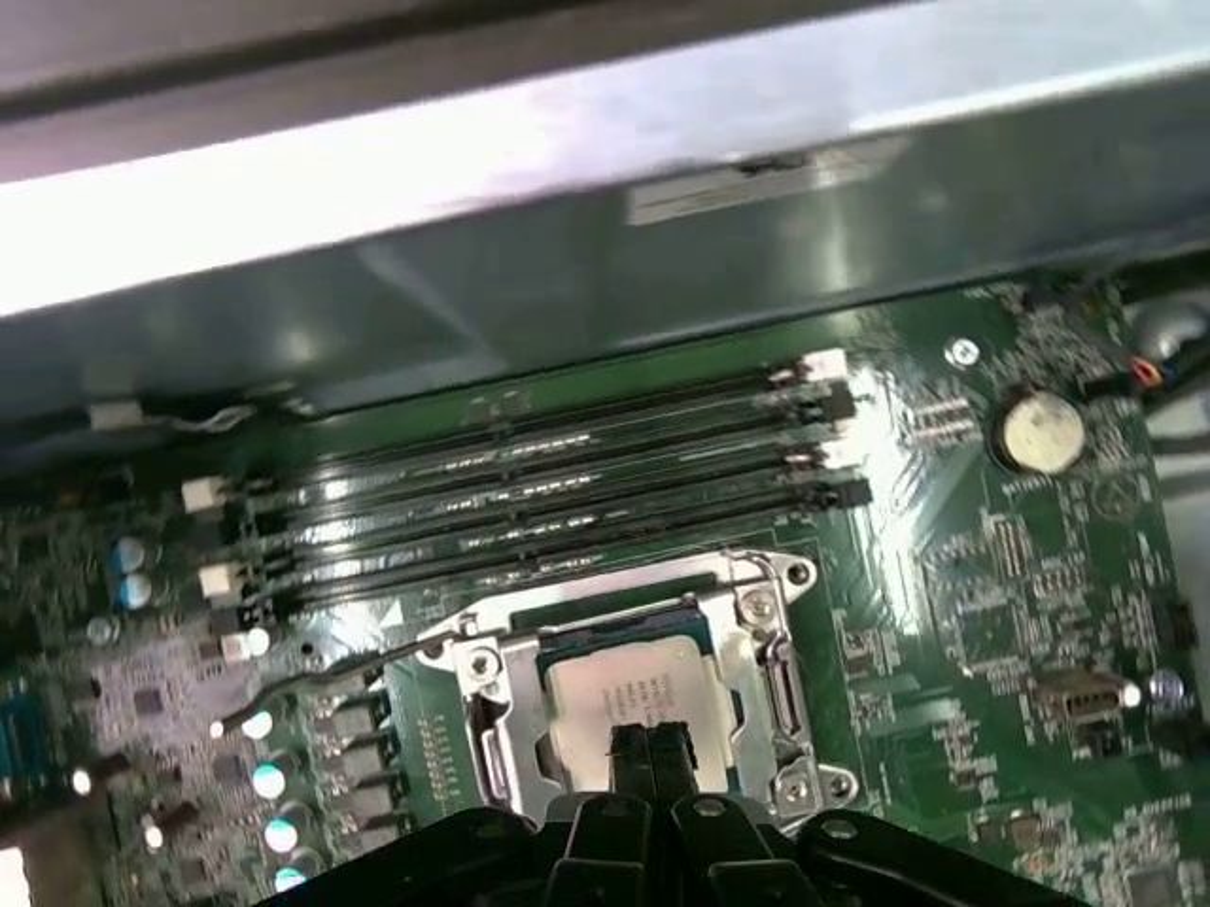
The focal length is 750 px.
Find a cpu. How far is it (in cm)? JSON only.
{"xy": [624, 686], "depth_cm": 18.3}
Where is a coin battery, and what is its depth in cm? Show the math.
Position in the image: (1038, 431)
Endpoints: (995, 427), (1086, 435)
Apparent size = sqrt((1086 - 995)^2 + (435 - 427)^2) = 91 px
True size ≈ 2.2 cm
Distance = focal length * true size / apparent size = 750 * 2.2 / 91 = 18.1 cm
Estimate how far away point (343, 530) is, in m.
0.189
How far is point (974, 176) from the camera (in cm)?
9.8
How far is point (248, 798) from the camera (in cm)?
19.2
